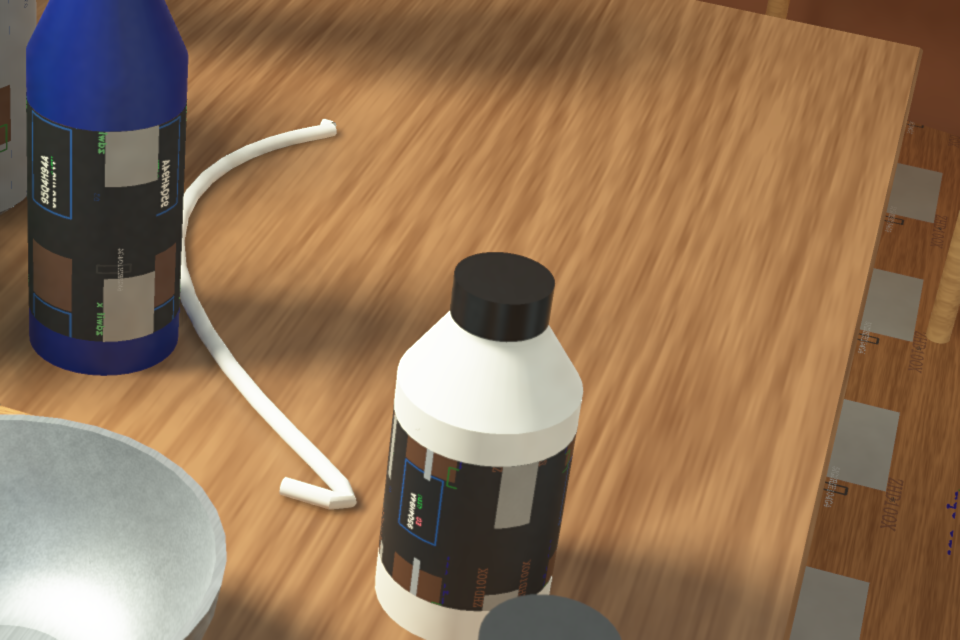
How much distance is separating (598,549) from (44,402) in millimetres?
205

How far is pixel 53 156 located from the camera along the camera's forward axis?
0.674 meters

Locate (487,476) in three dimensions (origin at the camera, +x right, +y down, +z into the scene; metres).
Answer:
(0.002, 0.046, 0.578)

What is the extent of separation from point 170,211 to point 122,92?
56 millimetres

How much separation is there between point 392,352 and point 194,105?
8.69 inches

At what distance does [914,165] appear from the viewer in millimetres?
2661

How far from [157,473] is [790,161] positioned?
44.1 cm

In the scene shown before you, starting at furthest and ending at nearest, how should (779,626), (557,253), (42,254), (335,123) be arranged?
(335,123) > (557,253) > (42,254) > (779,626)

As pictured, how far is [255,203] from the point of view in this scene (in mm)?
841

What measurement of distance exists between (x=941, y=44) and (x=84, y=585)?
229.3 centimetres

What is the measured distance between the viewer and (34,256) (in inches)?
27.72

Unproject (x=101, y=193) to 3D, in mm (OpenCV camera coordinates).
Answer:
(-131, -44, 677)

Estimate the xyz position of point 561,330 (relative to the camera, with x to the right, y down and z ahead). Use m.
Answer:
(0.033, 0.004, 0.780)

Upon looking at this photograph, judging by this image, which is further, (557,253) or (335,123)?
(335,123)

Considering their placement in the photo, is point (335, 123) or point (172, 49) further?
point (335, 123)

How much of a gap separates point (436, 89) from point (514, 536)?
16.08 inches

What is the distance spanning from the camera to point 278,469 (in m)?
0.681

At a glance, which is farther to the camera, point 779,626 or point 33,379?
point 33,379

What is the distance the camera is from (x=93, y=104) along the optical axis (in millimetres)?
659

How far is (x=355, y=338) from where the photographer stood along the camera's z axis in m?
0.758

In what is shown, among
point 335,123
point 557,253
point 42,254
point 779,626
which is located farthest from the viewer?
point 335,123

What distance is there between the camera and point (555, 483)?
593 mm

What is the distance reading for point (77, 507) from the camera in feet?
1.981
